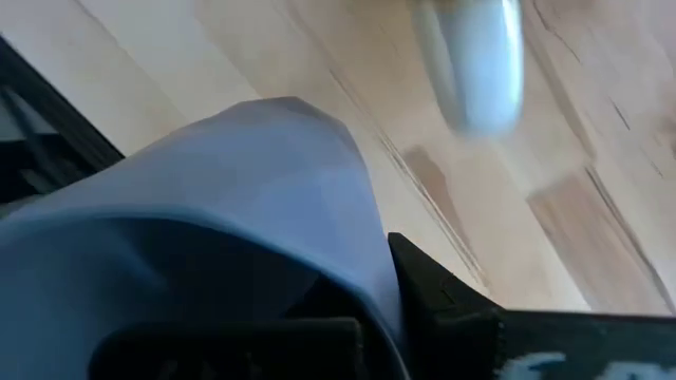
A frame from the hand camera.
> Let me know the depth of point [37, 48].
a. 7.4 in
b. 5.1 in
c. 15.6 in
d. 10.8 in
a
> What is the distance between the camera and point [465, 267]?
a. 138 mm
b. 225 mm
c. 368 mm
b
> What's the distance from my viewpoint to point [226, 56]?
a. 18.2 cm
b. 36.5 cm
a
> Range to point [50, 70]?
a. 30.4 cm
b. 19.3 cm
b
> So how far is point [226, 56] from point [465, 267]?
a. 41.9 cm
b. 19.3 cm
b
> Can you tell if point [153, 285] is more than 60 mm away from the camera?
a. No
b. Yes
b
